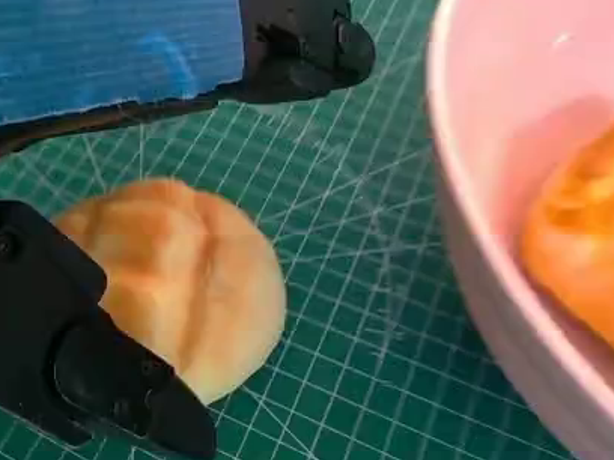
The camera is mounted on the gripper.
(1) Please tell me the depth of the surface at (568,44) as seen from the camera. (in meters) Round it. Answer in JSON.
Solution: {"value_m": 0.19}
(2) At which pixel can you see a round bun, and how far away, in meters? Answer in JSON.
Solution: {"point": [176, 284], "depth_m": 0.15}
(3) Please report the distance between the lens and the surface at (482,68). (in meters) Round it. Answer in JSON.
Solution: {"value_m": 0.17}
